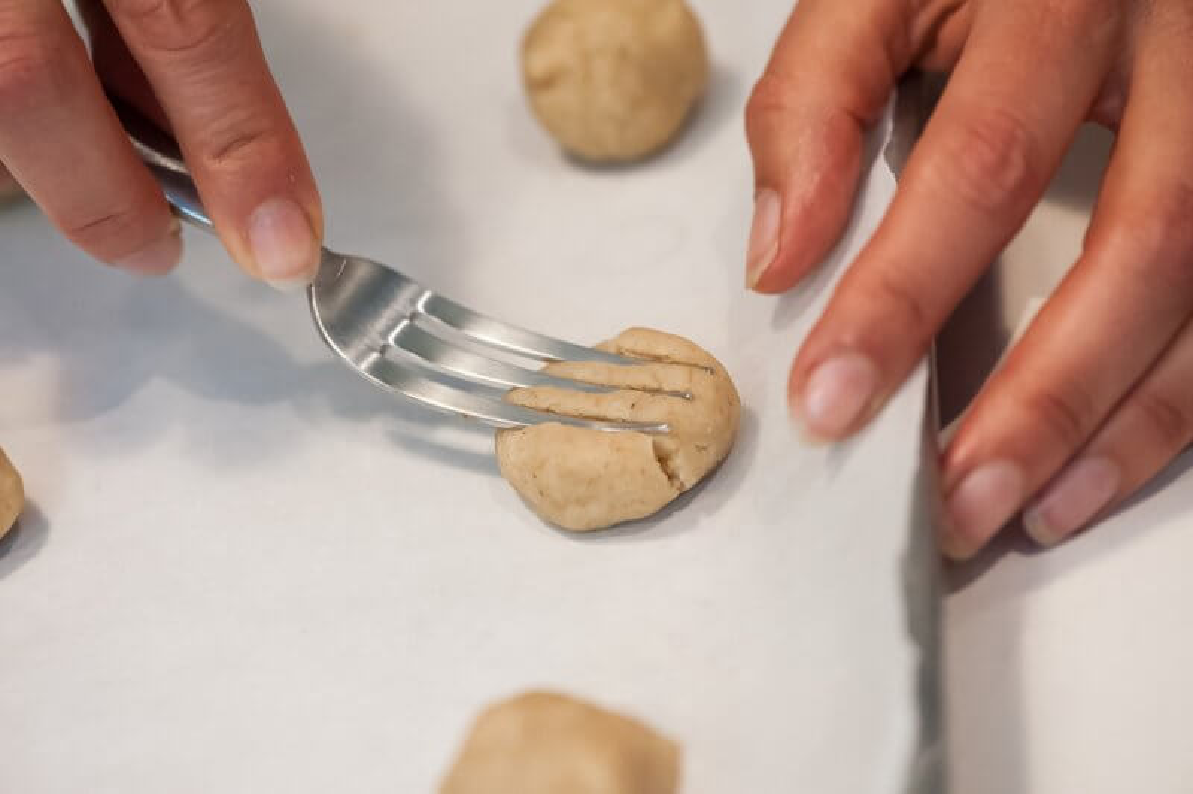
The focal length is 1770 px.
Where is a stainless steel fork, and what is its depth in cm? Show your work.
Location: (403, 321)
Edge pixels: (112, 102), (667, 429)
Apparent size = sqrt((667 - 112)^2 + (429 - 102)^2) = 644 px
Actual size ≈ 10.2 cm
Depth = focal length * actual size / apparent size = 1770 * 10.2 / 644 = 28.0 cm
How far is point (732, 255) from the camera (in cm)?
29.9
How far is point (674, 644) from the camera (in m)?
0.248
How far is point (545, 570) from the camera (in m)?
0.261
